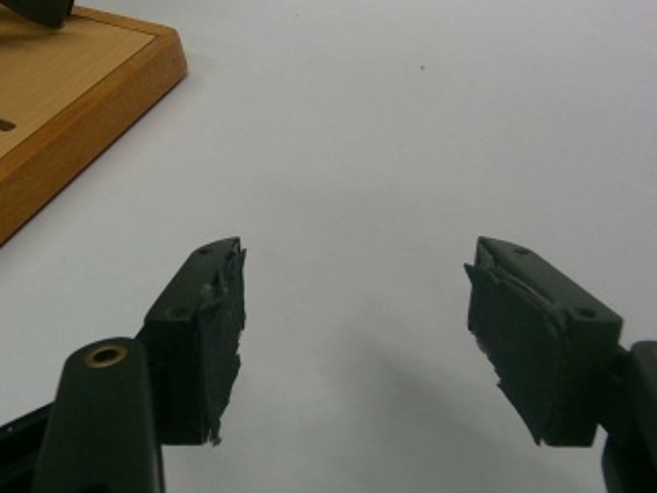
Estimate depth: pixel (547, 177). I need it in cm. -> 17.6 centimeters
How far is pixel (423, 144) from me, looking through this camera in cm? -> 18.8 centimeters
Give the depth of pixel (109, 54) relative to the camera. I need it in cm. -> 19.7 centimeters
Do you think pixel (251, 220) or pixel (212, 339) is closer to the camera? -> pixel (212, 339)
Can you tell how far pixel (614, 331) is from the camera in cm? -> 6.7 centimeters
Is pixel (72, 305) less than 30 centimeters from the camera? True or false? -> true
